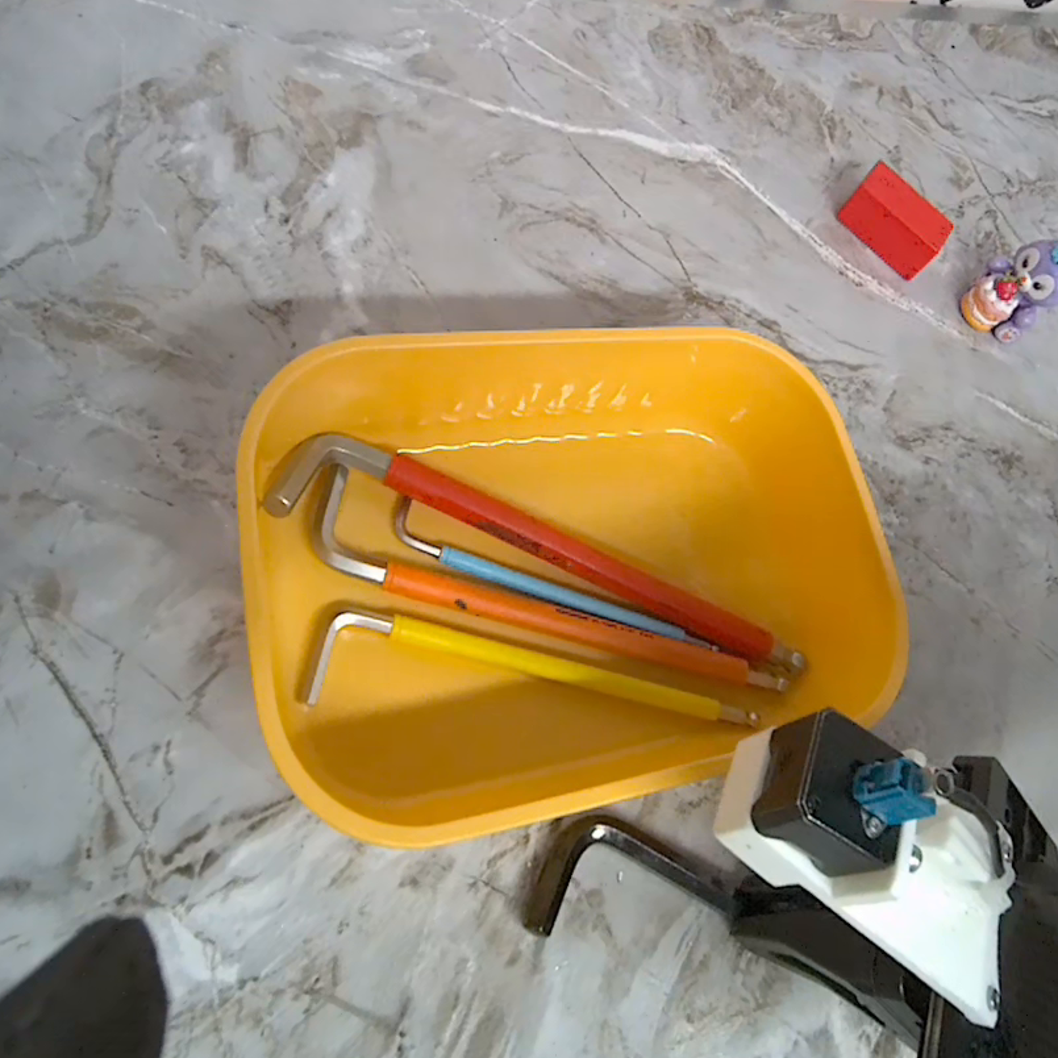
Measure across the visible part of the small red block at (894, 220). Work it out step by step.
True span ~ 5.7 cm
Edge pixels: (858, 188), (936, 257)
Span in the image = sqrt((936 - 858)**2 + (257 - 188)**2) = 104 px
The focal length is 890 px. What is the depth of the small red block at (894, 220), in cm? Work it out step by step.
Depth = focal length * true span / span in the image = 890 * 5.7 / 104 = 48.8 cm
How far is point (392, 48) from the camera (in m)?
0.460
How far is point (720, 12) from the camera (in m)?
0.562
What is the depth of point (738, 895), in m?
0.340
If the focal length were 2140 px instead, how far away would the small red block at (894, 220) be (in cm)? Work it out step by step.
Depth = focal length * true span / span in the image = 2140 * 5.7 / 104 = 117.3 cm
